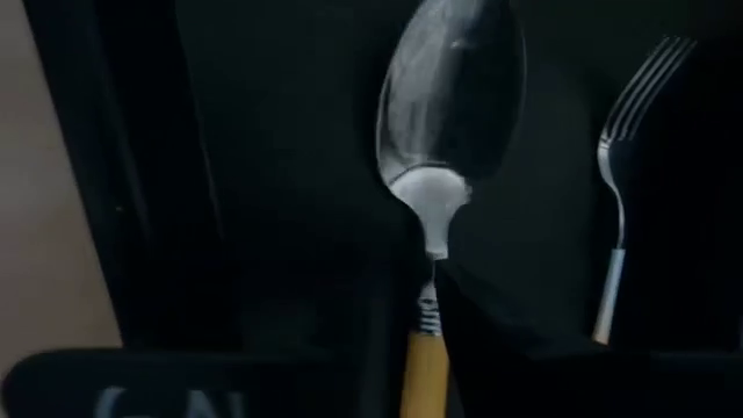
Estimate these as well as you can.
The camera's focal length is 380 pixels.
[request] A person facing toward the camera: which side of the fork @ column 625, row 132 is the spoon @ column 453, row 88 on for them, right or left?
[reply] Right.
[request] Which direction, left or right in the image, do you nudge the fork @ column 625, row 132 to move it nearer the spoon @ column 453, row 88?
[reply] Left.
